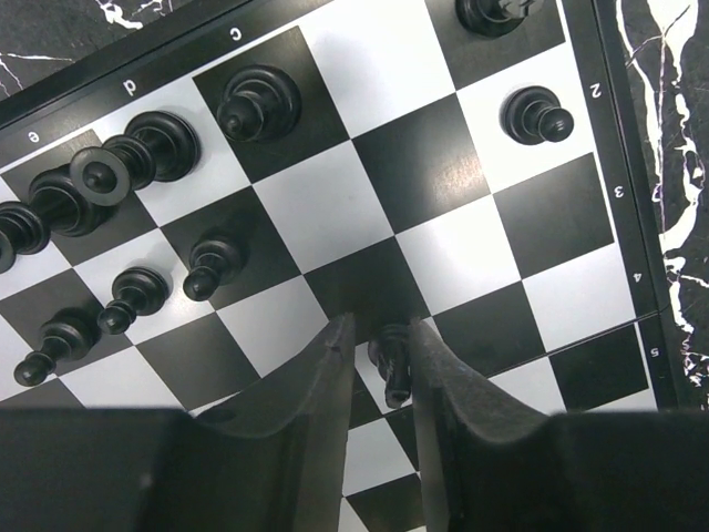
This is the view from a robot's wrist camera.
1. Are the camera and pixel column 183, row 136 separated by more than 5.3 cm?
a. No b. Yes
b.
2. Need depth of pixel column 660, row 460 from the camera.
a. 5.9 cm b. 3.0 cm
b.
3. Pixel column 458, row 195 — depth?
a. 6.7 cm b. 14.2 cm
b.
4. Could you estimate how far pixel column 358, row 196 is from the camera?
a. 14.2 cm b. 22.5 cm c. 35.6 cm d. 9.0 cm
a.
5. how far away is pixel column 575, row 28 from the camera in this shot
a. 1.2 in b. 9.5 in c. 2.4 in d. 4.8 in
d.
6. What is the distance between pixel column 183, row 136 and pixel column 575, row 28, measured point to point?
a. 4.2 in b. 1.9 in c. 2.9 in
a.
